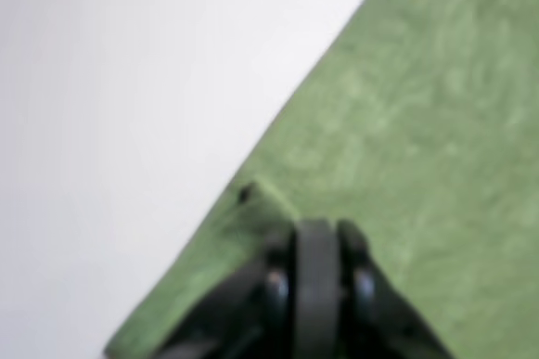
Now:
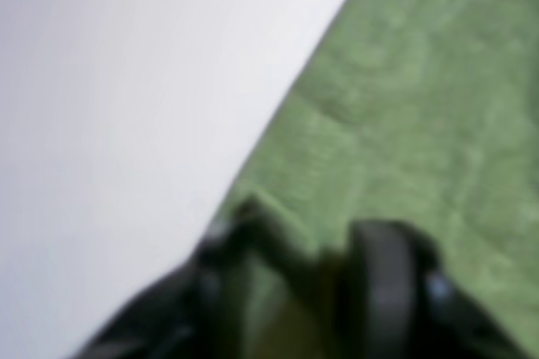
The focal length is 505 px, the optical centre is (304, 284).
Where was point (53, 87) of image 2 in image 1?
[77, 318]
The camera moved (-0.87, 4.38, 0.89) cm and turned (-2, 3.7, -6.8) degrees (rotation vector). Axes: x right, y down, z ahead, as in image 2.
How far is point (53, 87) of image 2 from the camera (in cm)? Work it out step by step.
Same point in image 1: (77, 318)
Lens distortion: small
Without the rotation = (77, 318) rotated by (2, -3.7, 6.8) degrees = (35, 271)
Parallax in y = 271 - 87 = 184 px
Pixels from centre = 271 - 284 = -13 px
Depth = (focal length * move down - pixels from centre * move ahead) / parallax = (505 * 4.38 - (-13) * 0.89) / 184 = (2211.9 - (-11.57)) / 184 = 2223.47 / 184 = 12.1 cm
